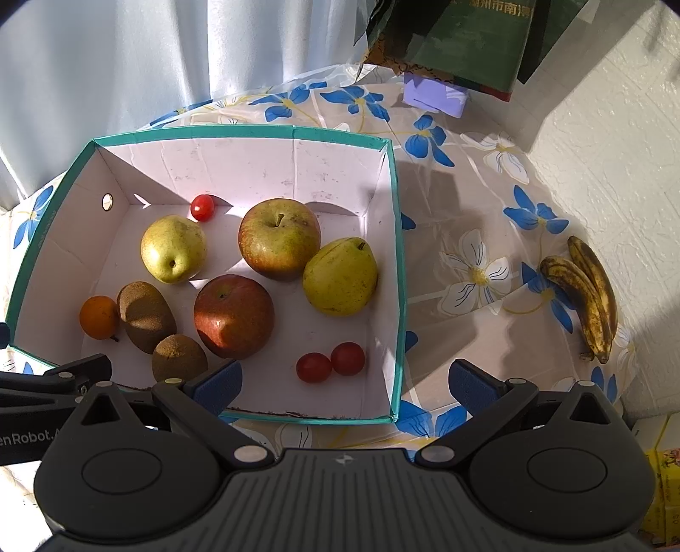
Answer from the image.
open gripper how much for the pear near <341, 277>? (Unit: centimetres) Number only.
5.9
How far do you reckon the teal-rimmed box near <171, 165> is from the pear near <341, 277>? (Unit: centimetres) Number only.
20.0
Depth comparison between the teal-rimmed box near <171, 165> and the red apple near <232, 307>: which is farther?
teal-rimmed box
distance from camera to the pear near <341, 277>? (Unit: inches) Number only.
8.9
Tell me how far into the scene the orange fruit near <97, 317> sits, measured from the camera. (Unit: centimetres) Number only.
21.9
